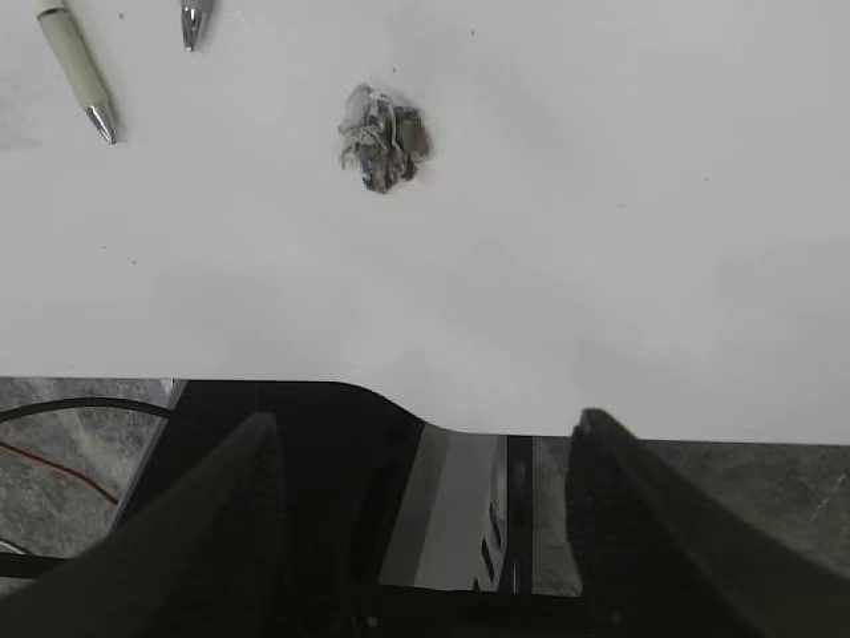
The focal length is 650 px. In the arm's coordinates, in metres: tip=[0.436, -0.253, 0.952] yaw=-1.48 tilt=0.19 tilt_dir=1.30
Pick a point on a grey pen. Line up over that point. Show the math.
Grey pen: pixel (60, 29)
Going straight down, the gripper lands at: (482, 220)
Offset right in the image ≈ -0.174 m
Offset up in the image ≈ 0.071 m
Image right, in the arm's axes = (cos(yaw), sin(yaw)) = (cos(-1.48), sin(-1.48)) = (0.091, -0.996)
Image up, in the arm's axes = (-sin(yaw), cos(yaw)) = (0.996, 0.091)
Move = offset right * image right + offset up * image up = -0.174 * (0.091, -0.996) + 0.071 * (0.996, 0.091) = (0.055, 0.180) m
New position = tip + move = (0.436, -0.253) + (0.055, 0.180) = (0.491, -0.073) m
Length of the move = sqrt(0.055^2 + 0.180^2) = 0.188 m
Lined up to begin with (within 0.02 m)? 0.188 >= 0.02, so no
